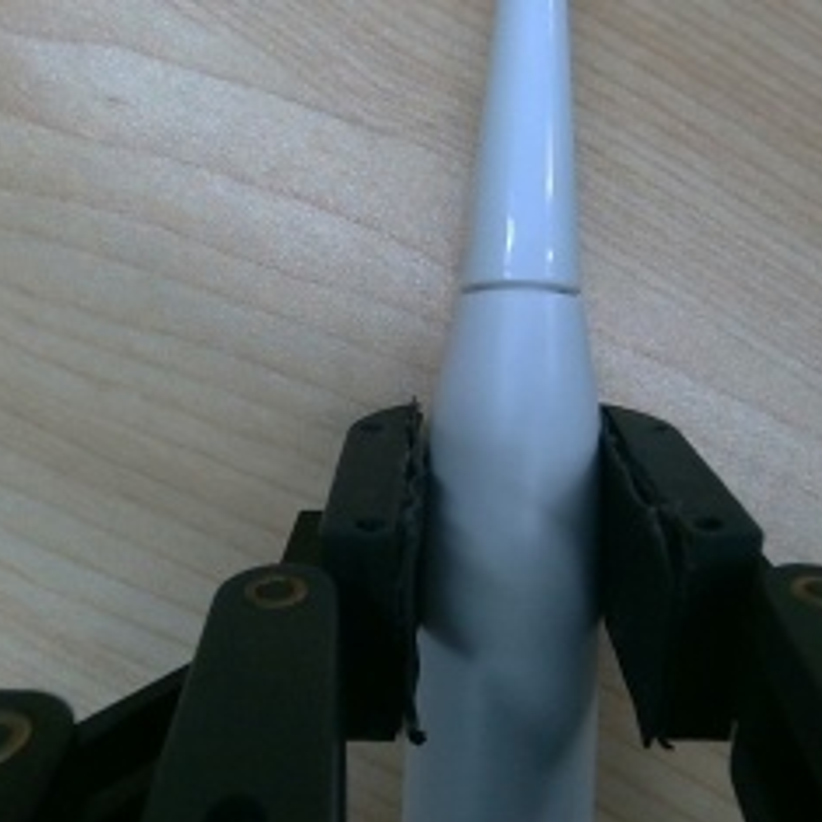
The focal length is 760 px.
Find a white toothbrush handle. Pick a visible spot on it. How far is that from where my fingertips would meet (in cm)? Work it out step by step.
Where the fingertips would meet: pixel (503, 463), depth ≈ 11.2 cm
White toothbrush handle: pixel (522, 173), depth ≈ 8.5 cm
Forward = object depth − fingertip depth = 8.5 − 11.2 = -2.7 cm
Right of the fingertips ≈ 0.0 cm
Down from the fingertips ≈ -3.4 cm
Total distance = √(forward² + right² + down²) = √((-2.7)² + 0.0² + (-3.4)²) = 4.3 cm
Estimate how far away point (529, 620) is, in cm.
8.3
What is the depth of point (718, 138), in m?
0.11
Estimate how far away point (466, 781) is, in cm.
8.3
